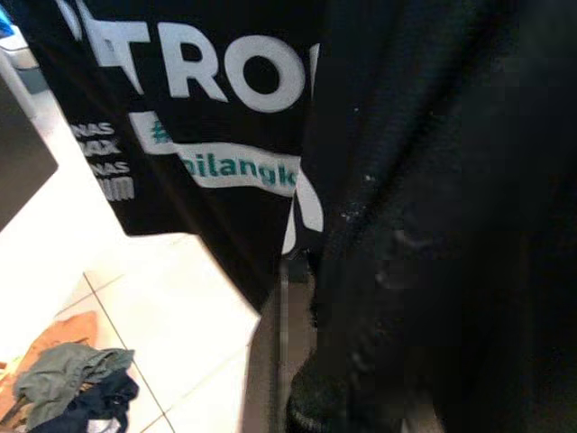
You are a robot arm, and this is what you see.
### Report the point-to-point distance between the surface at (183,384) and the surface at (42,388). (Unit: inches)
14.9 inches.

### How far from the camera would you say the surface at (42,388) is (inches)?
38.8 inches.

### Range to the surface at (147,358) (inches)?
41.8 inches.

### What's the camera's distance to the surface at (97,392) (inches)?
38.6 inches.

### How far is the surface at (9,369) to the surface at (114,360) (inches)?
12.7 inches.

### In three-dimensional space, how far apart are the surface at (74,395) and the surface at (97,392) (inches)?
2.5 inches.

### Guess how far the surface at (183,384) is from the lens. (Unit: inches)
39.1 inches.

